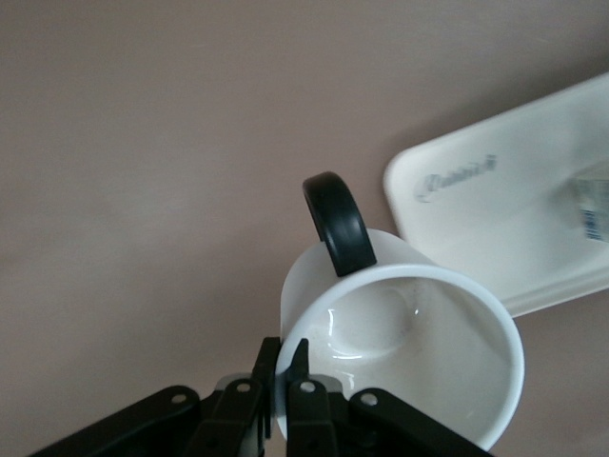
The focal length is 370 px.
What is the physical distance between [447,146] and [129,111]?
1.105 ft

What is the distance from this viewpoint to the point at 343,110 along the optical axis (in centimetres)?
38.1

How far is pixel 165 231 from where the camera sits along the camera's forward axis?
419 mm

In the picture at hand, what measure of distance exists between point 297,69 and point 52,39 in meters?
0.252

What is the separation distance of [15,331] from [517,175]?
619 millimetres

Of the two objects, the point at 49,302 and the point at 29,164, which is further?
the point at 49,302

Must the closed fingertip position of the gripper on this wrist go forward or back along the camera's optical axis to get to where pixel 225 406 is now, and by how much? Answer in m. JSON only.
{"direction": "back", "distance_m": 0.055}

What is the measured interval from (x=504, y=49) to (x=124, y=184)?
421 mm

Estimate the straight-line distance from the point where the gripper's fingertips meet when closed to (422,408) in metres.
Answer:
0.070

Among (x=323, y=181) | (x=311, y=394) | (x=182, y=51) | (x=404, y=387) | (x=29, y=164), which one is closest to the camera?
(x=311, y=394)

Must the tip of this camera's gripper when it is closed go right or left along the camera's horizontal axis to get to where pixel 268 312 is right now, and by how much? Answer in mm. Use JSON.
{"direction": "left", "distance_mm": 36}

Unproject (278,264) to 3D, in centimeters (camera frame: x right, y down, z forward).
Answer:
(-3.3, 3.6, 42.3)

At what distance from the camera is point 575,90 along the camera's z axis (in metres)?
0.367

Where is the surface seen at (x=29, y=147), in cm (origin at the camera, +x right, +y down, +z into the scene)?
(-30.5, -9.4, 40.1)

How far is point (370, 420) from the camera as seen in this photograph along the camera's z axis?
0.338 feet

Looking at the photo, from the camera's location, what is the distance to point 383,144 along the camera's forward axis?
1.272ft

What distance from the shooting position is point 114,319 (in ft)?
1.470

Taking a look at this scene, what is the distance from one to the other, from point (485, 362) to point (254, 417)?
106mm

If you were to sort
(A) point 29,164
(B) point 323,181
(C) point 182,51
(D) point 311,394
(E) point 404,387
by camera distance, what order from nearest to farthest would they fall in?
(D) point 311,394, (B) point 323,181, (E) point 404,387, (C) point 182,51, (A) point 29,164

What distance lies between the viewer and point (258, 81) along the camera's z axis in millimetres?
377

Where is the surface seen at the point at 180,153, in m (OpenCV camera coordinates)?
(-0.137, -0.085, 0.397)

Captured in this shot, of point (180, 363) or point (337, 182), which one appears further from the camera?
point (180, 363)

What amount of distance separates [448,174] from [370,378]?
26.0 centimetres

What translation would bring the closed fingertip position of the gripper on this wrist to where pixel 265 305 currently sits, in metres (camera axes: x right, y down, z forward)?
(-0.040, 0.024, 0.272)

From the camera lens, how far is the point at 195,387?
0.467 meters

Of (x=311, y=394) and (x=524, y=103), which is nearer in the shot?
(x=311, y=394)

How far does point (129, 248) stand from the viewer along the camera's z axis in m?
0.425
